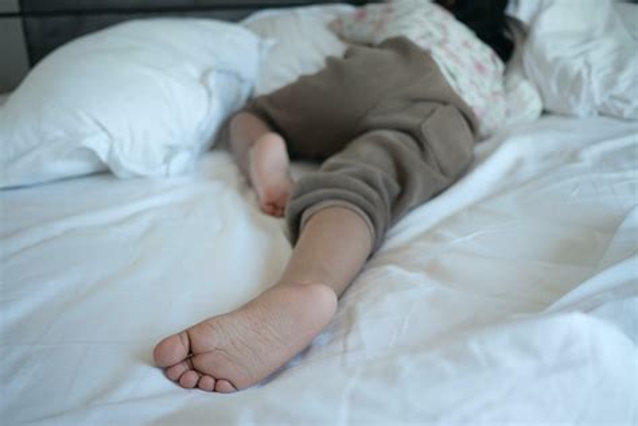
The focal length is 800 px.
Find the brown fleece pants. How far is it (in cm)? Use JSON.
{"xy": [372, 132], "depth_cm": 117.0}
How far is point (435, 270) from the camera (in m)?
0.946
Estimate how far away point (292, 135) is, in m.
1.308
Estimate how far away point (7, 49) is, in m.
1.543
